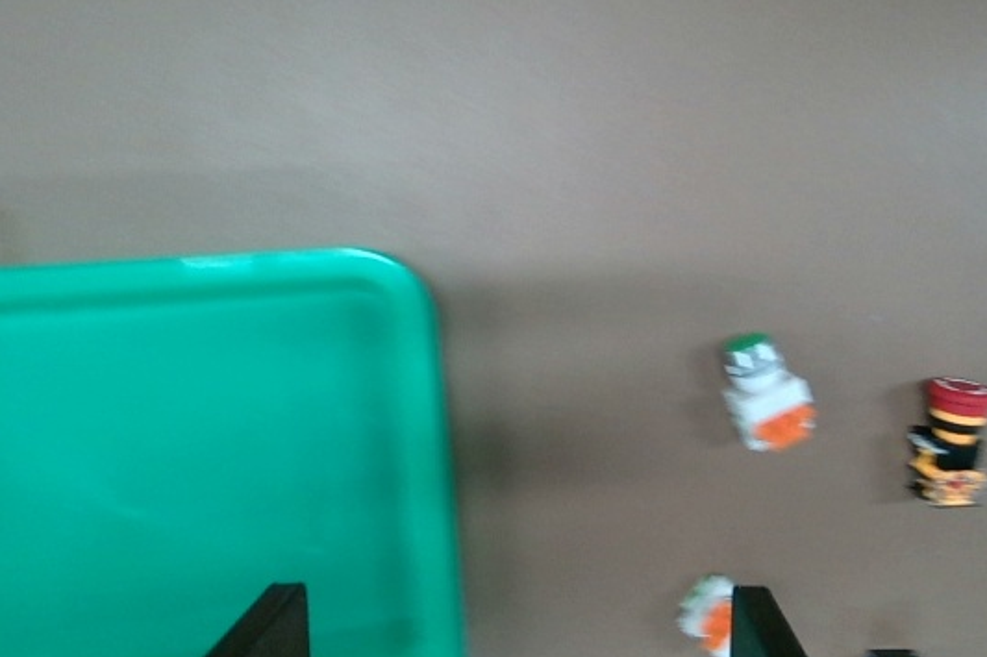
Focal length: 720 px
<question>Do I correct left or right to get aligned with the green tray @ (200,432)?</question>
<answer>Left.</answer>
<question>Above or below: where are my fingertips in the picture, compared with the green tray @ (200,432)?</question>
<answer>Below.</answer>
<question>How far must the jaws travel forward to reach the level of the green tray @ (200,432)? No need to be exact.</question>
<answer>Approximately 21 cm.</answer>
